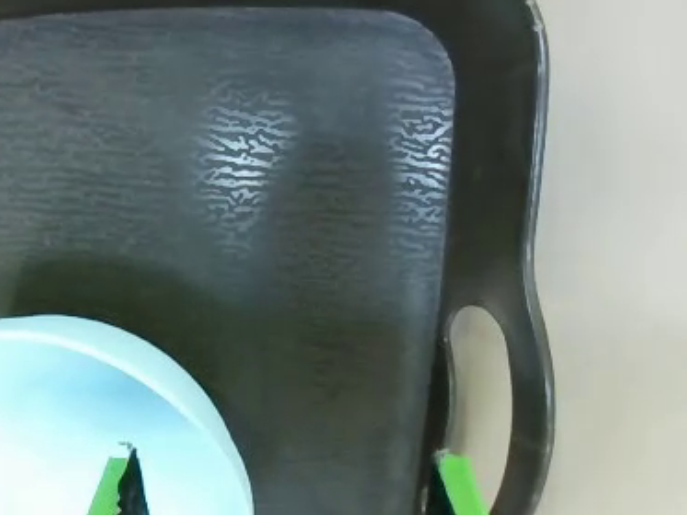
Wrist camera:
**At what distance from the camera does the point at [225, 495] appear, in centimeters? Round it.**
~16 centimeters

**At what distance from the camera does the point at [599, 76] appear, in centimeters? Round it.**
~19 centimeters

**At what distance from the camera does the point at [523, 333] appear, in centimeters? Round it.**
~18 centimeters

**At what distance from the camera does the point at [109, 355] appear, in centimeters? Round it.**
~14 centimeters

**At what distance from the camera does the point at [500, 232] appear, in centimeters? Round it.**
~18 centimeters

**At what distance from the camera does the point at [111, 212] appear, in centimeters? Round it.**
~20 centimeters

